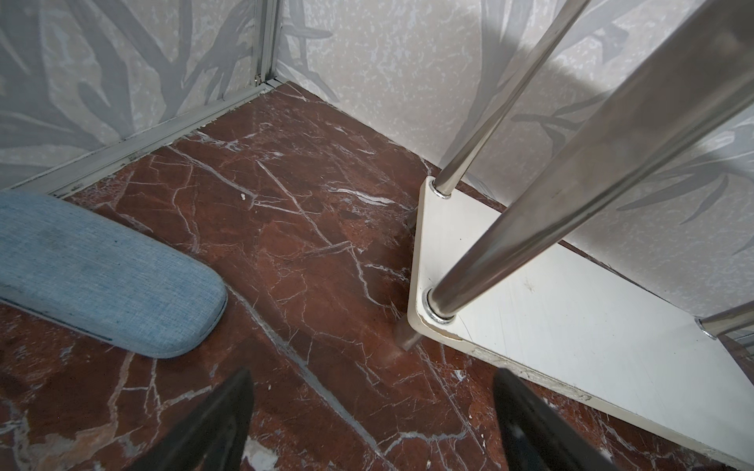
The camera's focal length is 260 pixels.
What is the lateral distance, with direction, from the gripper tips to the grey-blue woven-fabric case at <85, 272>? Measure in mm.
173 millimetres to the left
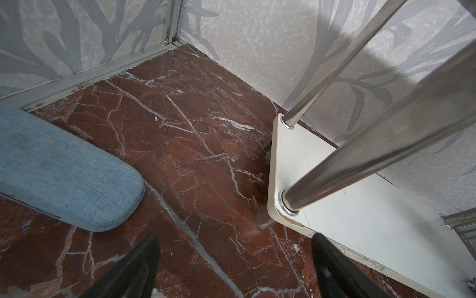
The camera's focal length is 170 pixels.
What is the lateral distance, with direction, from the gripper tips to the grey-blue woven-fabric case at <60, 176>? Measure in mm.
146 millimetres to the left
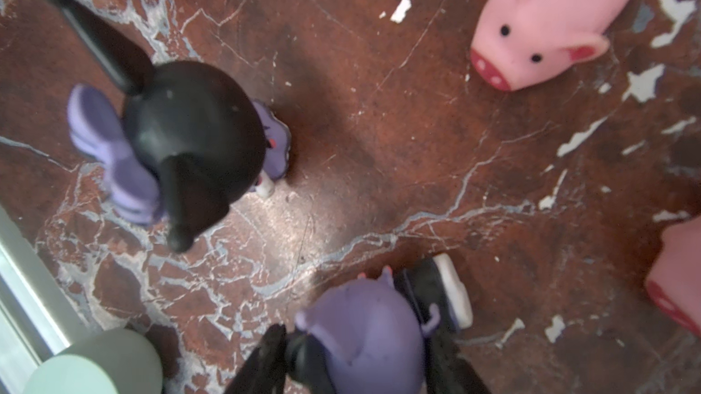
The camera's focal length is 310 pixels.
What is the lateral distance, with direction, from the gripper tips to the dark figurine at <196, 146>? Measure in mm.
33 millimetres to the left
